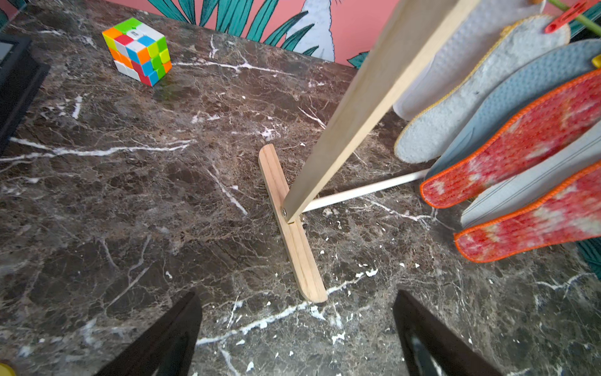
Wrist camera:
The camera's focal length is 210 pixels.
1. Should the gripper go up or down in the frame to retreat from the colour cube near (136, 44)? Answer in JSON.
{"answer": "down"}
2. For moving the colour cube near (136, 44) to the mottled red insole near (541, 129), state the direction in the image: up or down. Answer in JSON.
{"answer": "down"}
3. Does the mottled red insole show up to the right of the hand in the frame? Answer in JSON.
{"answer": true}
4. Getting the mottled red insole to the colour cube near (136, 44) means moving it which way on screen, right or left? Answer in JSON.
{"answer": "left"}
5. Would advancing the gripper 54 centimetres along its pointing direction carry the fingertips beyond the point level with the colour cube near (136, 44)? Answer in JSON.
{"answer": true}
